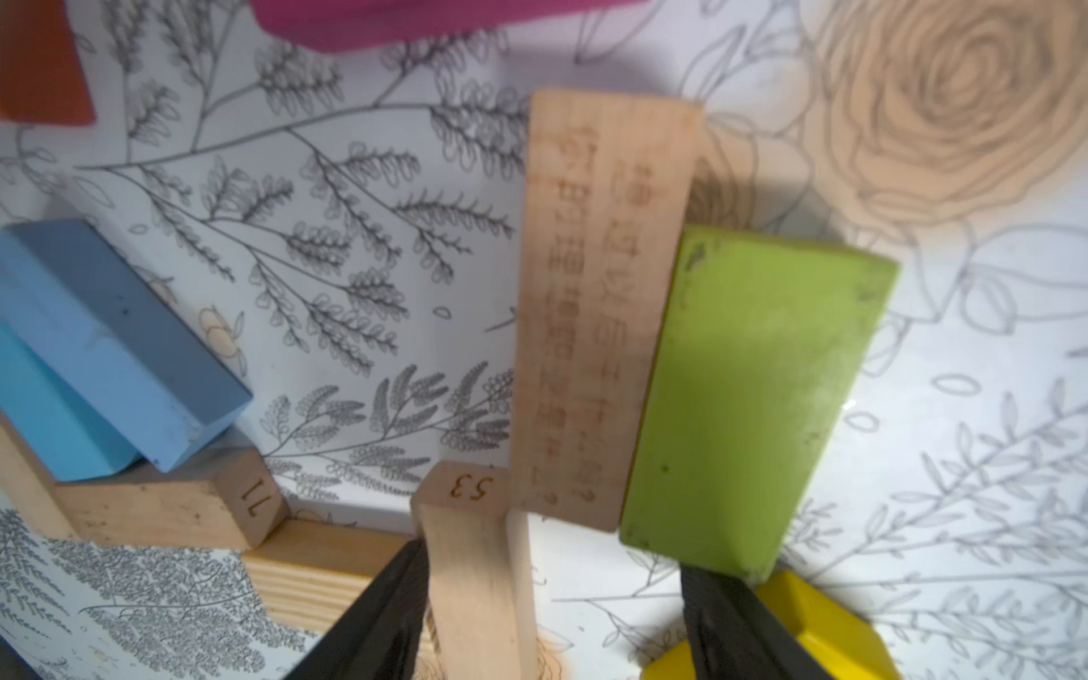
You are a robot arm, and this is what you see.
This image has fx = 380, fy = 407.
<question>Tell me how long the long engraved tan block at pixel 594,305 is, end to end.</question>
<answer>0.074 m.</answer>
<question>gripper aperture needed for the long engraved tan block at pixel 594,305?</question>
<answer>0.024 m.</answer>
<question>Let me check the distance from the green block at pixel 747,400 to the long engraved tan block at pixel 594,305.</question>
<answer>0.029 m.</answer>
